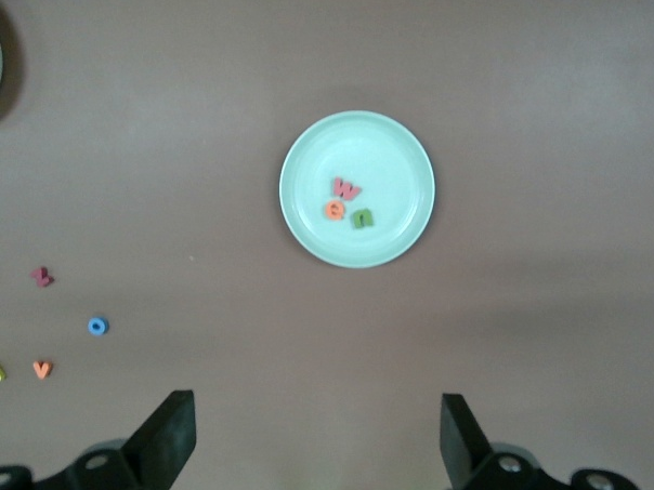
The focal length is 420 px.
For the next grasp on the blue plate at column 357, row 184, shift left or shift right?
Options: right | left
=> right
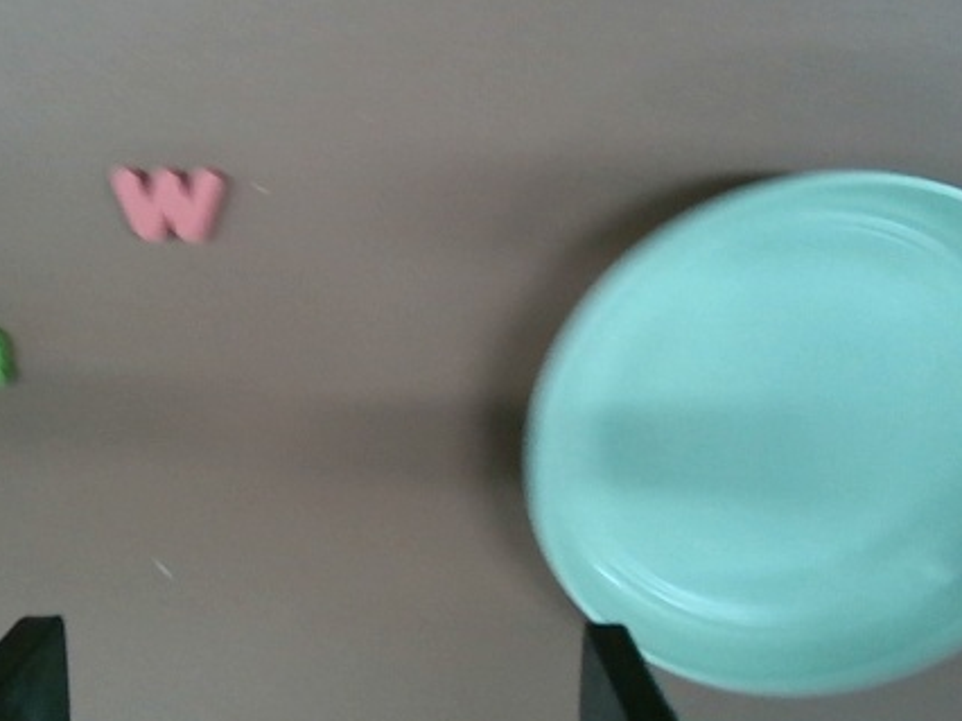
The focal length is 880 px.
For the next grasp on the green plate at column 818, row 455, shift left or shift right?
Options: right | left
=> right
